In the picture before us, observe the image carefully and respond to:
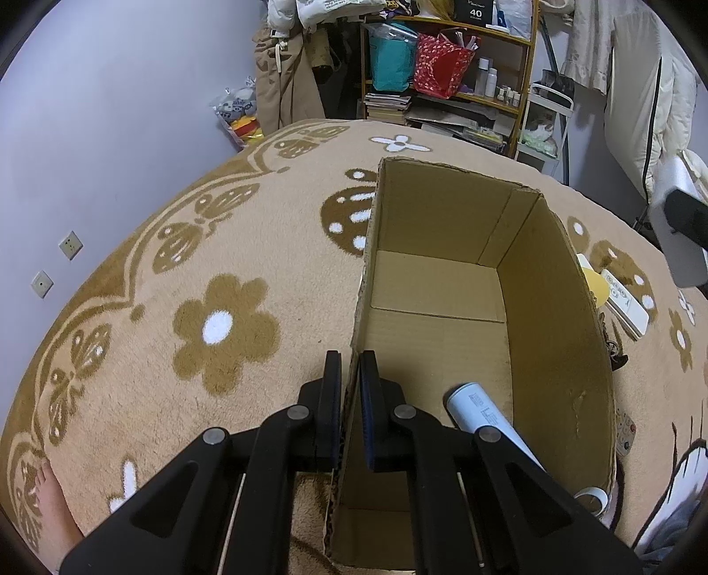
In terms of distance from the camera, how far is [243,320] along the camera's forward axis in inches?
9.29

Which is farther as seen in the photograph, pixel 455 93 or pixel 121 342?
pixel 455 93

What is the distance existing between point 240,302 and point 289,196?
0.173 metres

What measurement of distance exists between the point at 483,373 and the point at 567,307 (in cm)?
9.1

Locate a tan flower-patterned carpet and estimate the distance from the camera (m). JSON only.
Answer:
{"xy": [177, 266], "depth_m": 0.287}

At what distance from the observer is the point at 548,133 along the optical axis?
30.14 inches

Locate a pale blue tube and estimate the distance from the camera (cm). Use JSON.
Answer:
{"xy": [482, 412], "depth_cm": 15.8}

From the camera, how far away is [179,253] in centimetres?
30.1

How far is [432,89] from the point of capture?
2.609ft

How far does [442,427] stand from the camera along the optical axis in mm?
71

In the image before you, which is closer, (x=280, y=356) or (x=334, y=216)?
(x=280, y=356)

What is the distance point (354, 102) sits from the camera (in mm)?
1065

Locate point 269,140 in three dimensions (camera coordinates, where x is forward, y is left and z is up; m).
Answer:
(0.518, 0.176, 0.326)

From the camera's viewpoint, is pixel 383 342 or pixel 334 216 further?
pixel 334 216

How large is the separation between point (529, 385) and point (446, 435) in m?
0.153

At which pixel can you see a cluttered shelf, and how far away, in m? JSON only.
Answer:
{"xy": [447, 80], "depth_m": 0.745}

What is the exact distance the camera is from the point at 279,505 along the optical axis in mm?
44

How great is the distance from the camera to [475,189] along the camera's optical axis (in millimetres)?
198

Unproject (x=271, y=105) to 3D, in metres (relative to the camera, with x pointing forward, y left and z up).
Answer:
(0.945, 0.340, 0.790)

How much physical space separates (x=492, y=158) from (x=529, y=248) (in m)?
0.351

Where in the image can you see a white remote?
(626, 303)

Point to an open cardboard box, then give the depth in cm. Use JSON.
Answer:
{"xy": [562, 336], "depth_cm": 14.4}

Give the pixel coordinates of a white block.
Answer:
(683, 259)
